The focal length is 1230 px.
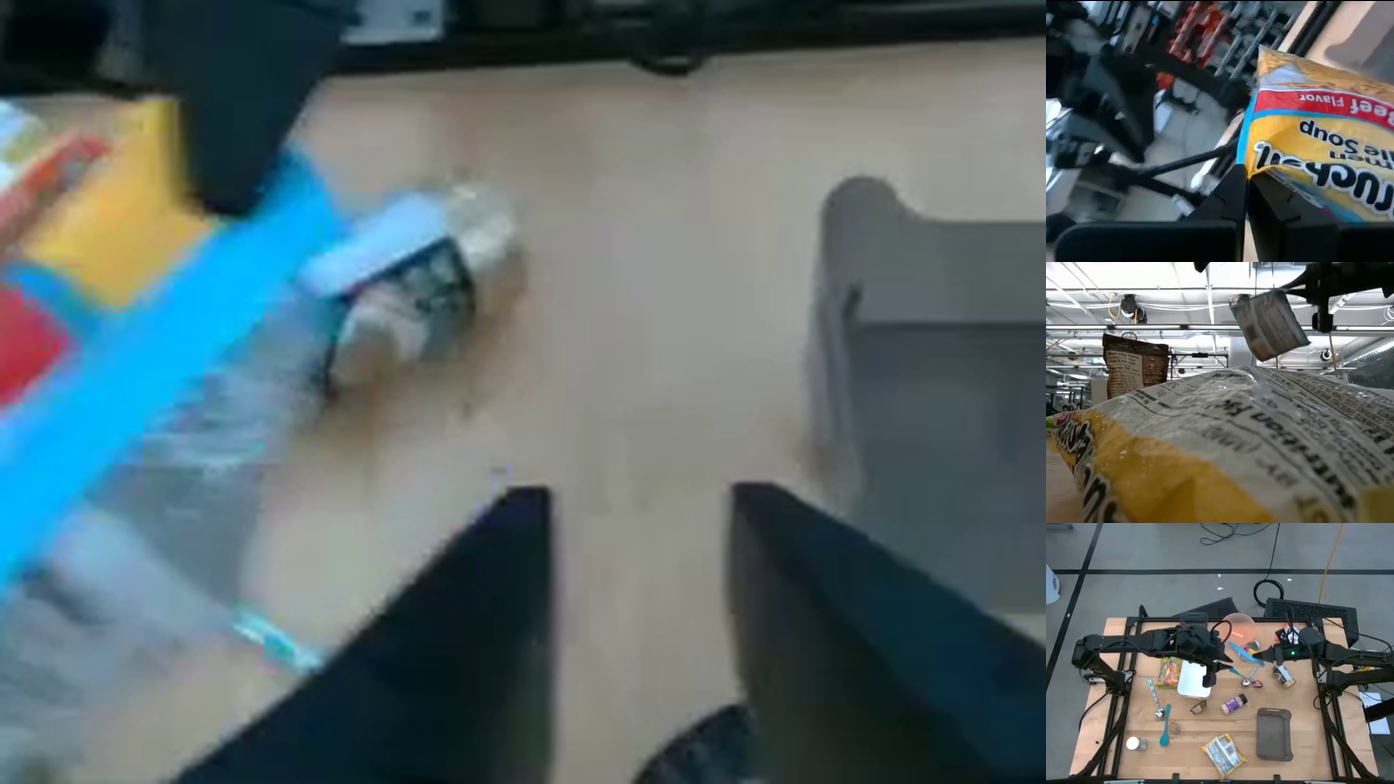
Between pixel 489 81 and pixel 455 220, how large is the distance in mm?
146

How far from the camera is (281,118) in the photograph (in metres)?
0.18

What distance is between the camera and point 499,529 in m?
0.10

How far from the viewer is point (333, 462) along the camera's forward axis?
463mm

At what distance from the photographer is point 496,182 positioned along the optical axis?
0.54m

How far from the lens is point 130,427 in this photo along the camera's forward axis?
0.18 metres

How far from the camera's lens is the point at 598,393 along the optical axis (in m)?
0.48

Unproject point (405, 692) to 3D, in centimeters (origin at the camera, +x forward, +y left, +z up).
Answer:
(6.9, 0.7, -1.7)

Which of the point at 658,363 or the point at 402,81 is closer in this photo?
the point at 658,363

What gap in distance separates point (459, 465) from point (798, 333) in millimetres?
147

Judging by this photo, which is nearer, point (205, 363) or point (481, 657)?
point (481, 657)

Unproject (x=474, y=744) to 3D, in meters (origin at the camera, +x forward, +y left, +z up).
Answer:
(0.064, 0.003, -0.018)

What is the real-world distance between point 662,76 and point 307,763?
54.4 centimetres

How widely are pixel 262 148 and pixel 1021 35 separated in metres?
0.51

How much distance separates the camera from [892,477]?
1.488ft

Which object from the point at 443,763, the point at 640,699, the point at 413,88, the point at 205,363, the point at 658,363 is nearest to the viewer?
the point at 443,763

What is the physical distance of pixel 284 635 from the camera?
1.387 ft

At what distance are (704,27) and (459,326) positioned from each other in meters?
0.21

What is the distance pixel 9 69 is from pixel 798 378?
12.41 inches

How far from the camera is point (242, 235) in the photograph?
18.7cm

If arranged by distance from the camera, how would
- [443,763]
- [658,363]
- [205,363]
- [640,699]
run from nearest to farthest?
1. [443,763]
2. [205,363]
3. [640,699]
4. [658,363]

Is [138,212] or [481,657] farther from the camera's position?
[138,212]

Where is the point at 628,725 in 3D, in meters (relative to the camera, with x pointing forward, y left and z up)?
(0.409, -0.034, -0.109)
